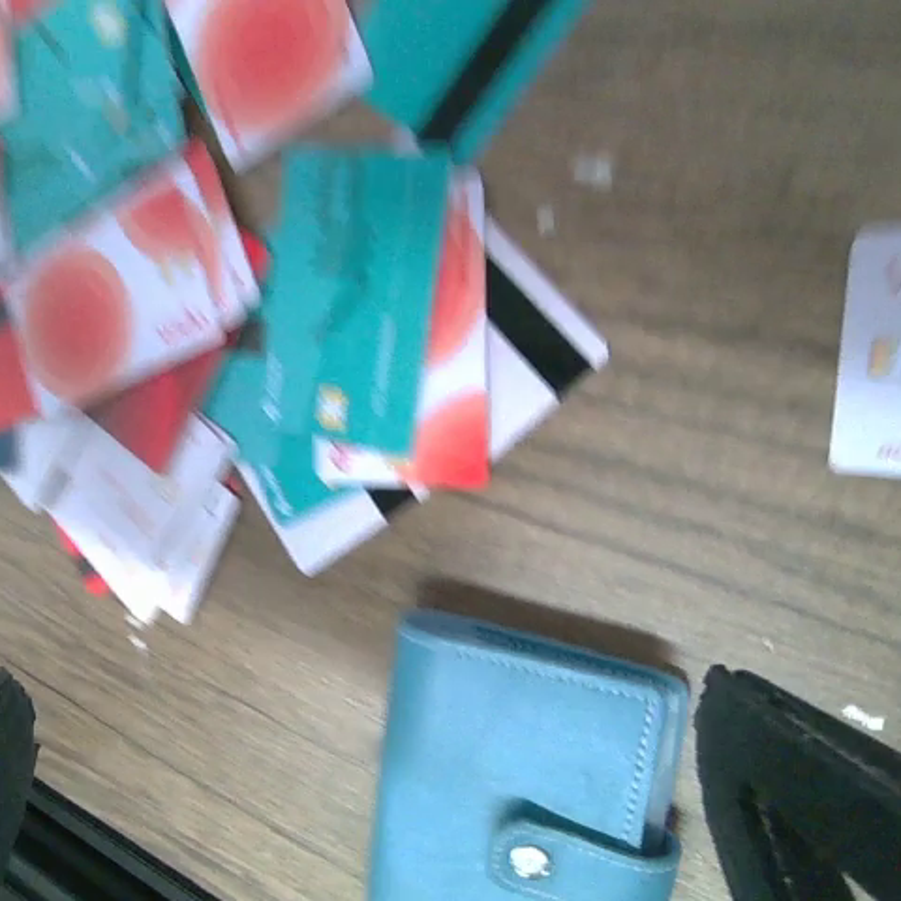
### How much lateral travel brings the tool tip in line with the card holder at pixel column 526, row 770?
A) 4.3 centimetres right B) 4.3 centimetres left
A

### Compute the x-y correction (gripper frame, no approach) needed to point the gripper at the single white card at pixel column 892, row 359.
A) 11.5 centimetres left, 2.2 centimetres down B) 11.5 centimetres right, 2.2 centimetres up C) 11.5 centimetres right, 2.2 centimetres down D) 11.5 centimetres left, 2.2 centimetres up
B

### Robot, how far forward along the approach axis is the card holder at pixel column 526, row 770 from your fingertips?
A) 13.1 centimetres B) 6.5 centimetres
B

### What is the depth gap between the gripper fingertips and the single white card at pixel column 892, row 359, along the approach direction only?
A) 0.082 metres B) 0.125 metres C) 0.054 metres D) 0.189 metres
A

